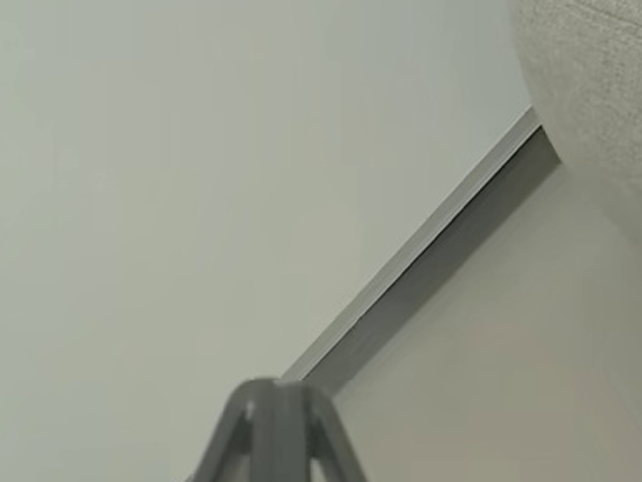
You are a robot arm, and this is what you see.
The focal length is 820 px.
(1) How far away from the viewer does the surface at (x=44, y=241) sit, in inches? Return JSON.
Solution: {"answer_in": 25.3}
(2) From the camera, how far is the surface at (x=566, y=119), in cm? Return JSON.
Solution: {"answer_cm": 35.9}
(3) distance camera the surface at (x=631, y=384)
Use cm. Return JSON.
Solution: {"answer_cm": 59.0}
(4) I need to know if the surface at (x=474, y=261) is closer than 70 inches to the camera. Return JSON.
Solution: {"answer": true}
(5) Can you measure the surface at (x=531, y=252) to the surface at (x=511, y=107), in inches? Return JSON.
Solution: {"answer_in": 4.9}
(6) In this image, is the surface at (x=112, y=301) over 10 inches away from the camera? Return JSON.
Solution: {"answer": true}
